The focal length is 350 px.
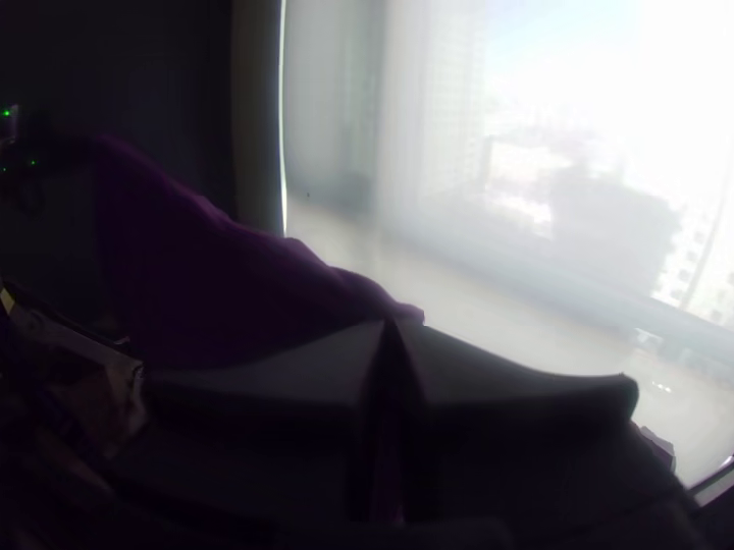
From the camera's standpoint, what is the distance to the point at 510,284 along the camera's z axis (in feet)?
2.82

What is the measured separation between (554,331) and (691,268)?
39.2cm

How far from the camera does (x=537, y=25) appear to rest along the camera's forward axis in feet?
1.80

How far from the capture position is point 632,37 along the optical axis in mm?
414

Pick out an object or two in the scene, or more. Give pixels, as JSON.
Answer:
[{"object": "t-shirt", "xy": [218, 276]}]

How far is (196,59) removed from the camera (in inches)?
56.67

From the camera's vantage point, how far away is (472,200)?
857mm

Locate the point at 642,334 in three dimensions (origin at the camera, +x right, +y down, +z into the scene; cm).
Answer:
(63.3, 16.3, 62.3)

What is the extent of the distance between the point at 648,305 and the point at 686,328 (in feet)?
0.39

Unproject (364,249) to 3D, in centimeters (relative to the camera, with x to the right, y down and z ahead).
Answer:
(-0.9, -9.1, 123.0)

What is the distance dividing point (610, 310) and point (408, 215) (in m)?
0.63

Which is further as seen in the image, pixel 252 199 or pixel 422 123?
pixel 252 199

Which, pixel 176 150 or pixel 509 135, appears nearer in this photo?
pixel 509 135

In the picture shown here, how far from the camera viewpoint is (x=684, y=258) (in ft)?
1.65

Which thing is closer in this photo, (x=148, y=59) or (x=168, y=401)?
(x=168, y=401)

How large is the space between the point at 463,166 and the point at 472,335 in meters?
0.46

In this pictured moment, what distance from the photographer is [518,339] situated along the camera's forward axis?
2.898 feet

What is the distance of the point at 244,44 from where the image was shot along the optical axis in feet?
4.67
